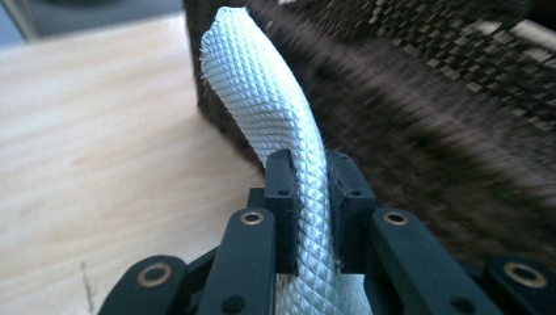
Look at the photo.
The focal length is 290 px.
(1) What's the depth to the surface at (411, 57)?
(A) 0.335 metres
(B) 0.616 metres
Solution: A
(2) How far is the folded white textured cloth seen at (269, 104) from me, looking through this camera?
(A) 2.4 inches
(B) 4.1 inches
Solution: B
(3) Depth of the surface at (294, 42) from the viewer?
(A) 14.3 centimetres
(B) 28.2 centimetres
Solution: A
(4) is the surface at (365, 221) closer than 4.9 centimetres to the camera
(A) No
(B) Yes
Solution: A
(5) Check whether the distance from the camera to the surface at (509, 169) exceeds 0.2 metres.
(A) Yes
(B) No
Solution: B
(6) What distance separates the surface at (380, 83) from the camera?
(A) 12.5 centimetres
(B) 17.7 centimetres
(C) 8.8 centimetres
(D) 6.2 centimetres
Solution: A
